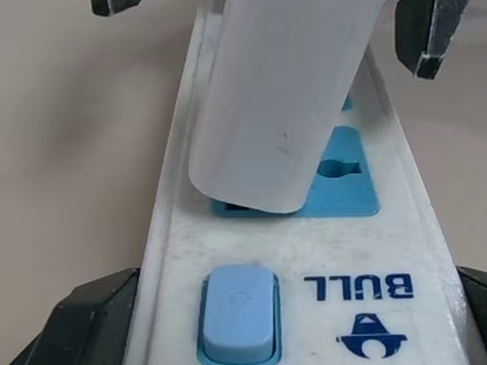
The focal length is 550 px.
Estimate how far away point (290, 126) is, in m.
0.091
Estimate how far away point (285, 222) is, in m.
0.107
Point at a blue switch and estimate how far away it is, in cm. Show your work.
Position in the image: (239, 336)
Edges: (201, 316), (276, 316)
Size in the image = 276 - 201 = 75 px
Actual size ~ 1.2 cm
Depth = focal length * actual size / size in the image = 550 * 1.2 / 75 = 8.8 cm
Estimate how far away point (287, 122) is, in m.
0.091
